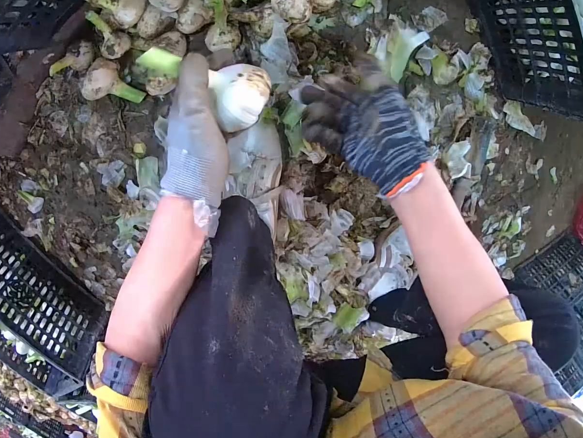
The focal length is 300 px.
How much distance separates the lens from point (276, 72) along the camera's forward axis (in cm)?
38.3

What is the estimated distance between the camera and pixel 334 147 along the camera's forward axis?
307 mm

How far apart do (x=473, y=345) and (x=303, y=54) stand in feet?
1.42

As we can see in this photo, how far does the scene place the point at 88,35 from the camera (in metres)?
0.33

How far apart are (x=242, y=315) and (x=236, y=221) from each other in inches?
4.01

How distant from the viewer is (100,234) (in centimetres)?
52.9

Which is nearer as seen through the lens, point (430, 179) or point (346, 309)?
point (430, 179)

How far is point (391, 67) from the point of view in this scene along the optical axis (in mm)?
376

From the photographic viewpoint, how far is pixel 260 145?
0.42 m

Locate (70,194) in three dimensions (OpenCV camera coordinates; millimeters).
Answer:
(-448, -47, 481)

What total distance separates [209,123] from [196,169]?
39 mm

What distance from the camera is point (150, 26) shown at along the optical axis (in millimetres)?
310

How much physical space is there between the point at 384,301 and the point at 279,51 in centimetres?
44.8

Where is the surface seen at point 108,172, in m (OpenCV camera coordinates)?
(-0.329, -0.083, 0.459)

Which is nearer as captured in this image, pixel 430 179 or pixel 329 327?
pixel 430 179

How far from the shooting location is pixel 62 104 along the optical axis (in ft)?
1.30

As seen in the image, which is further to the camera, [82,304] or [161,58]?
[82,304]

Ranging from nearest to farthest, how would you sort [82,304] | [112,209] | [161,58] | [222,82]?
1. [161,58]
2. [222,82]
3. [112,209]
4. [82,304]

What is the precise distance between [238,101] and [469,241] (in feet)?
0.85

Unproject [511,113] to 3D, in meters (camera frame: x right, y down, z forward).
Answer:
(0.444, -0.205, 0.446)

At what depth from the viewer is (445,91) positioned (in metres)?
0.45

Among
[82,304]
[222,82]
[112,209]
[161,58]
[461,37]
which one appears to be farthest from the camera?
[82,304]

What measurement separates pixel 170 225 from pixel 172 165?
0.164 ft
